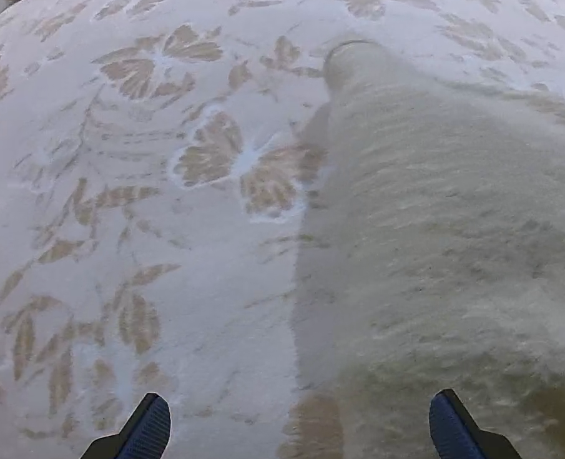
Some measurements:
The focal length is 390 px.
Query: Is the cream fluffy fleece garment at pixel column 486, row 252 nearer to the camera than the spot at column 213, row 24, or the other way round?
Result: cream fluffy fleece garment at pixel column 486, row 252
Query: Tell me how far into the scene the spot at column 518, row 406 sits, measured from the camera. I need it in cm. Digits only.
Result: 10.9
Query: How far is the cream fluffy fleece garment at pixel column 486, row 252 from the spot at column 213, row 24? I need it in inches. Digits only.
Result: 14.2
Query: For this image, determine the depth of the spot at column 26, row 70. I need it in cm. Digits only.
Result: 37.3
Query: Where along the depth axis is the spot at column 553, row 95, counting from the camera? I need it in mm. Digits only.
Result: 294
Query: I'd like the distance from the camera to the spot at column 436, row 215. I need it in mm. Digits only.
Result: 143
